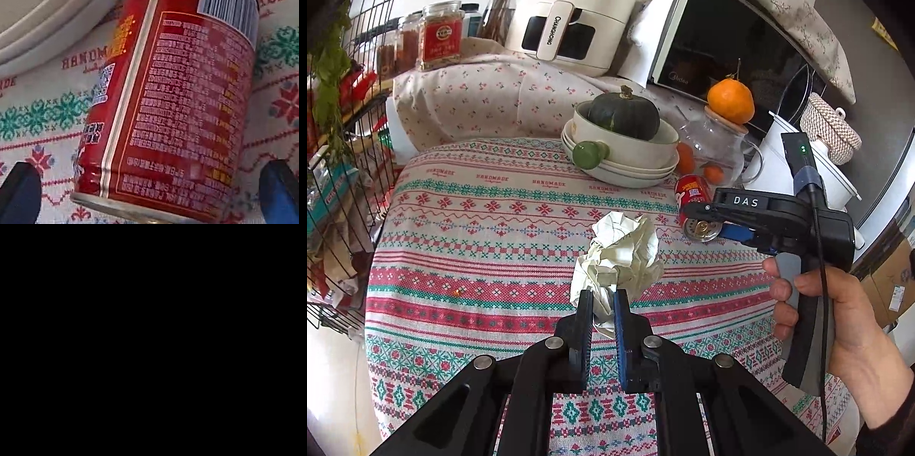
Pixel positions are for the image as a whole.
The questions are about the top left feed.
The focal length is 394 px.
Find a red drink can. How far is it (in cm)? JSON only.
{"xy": [177, 94], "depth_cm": 11.2}
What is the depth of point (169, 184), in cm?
10.1
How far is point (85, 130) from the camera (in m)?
0.119
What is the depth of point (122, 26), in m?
0.133
